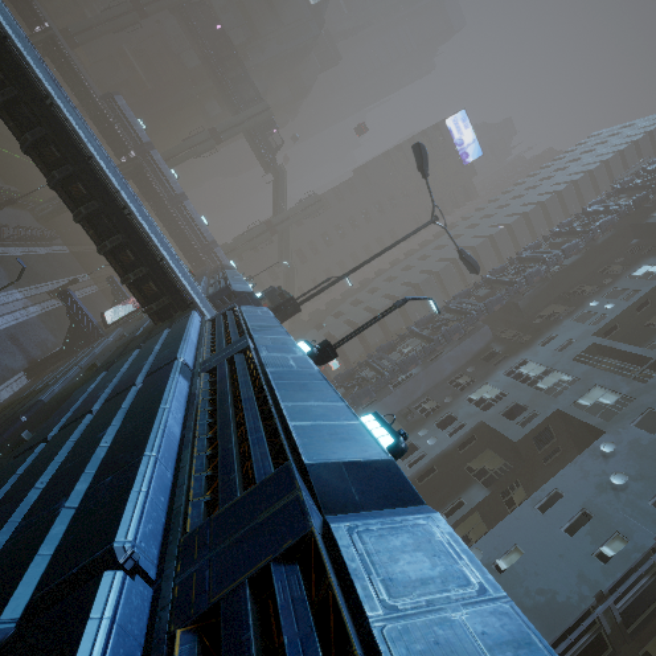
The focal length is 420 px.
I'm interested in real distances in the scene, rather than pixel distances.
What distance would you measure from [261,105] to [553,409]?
54346mm

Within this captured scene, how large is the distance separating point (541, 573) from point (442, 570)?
53.9ft

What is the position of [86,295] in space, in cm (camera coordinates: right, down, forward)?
(-2485, -350, 4619)

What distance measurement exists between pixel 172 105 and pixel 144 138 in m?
27.9

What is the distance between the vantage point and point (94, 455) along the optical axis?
6.11m

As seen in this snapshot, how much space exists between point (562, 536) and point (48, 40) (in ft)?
190

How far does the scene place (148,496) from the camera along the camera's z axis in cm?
438

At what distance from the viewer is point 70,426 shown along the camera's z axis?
8.63 metres

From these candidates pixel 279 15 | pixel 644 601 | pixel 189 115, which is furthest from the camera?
pixel 189 115

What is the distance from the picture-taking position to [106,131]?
45127 mm

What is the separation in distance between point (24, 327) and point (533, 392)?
33.7m

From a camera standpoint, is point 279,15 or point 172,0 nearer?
point 172,0

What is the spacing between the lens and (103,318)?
3048 cm

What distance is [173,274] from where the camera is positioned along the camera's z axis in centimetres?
1544

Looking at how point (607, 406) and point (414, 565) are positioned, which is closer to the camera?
point (414, 565)

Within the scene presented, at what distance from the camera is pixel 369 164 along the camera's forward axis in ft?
255

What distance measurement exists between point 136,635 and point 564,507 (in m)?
18.7

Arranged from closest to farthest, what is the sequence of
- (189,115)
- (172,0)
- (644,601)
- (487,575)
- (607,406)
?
(487,575) → (644,601) → (607,406) → (172,0) → (189,115)

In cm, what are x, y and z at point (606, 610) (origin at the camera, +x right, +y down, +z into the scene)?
(963, 971, 1430)

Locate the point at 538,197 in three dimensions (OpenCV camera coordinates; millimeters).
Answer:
(29271, -18042, 55436)

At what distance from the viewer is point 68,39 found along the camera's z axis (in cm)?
5136

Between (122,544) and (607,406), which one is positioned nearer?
(122,544)

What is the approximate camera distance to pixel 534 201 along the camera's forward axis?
180 ft
